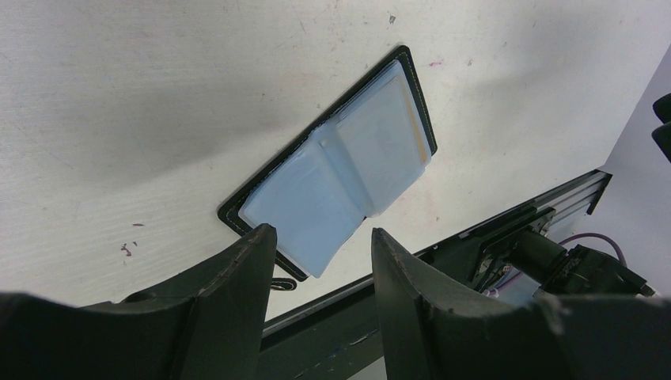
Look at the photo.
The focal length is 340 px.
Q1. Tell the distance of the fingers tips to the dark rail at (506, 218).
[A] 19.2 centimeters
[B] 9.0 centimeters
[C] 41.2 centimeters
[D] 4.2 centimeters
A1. C

